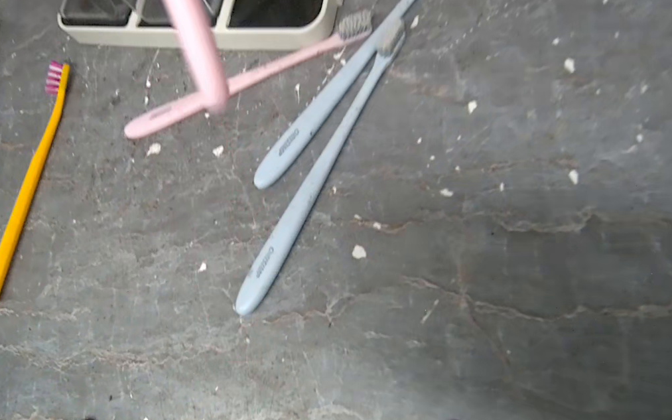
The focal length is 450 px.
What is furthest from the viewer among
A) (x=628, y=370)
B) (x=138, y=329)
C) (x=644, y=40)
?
(x=138, y=329)

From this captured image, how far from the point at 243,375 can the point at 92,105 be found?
0.726 feet

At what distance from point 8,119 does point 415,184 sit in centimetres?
33.3

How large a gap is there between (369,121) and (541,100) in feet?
0.30

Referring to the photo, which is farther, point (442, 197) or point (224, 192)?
point (224, 192)

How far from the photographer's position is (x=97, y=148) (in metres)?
0.31

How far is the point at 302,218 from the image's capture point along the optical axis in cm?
26.0

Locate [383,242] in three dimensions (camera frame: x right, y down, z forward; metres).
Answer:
(0.024, 0.016, 0.251)

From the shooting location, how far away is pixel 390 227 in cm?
25.2

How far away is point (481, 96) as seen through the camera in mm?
256

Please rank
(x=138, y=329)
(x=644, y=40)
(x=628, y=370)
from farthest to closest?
(x=138, y=329) → (x=644, y=40) → (x=628, y=370)

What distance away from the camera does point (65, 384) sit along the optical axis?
0.28 m

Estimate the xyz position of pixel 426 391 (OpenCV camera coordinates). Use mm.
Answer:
(42, 82, 232)

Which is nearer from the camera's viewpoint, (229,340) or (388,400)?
(388,400)

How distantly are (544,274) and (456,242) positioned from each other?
4.1cm

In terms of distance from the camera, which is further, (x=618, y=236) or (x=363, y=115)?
(x=363, y=115)

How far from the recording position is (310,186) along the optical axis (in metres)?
0.26

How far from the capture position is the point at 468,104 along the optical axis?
0.841 ft

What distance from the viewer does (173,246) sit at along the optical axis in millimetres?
279

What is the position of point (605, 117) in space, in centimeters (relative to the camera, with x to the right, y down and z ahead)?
(13.1, -4.4, 24.0)

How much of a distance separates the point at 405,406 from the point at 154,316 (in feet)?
0.51

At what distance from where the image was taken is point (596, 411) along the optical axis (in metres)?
0.22

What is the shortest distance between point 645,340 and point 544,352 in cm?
4.0
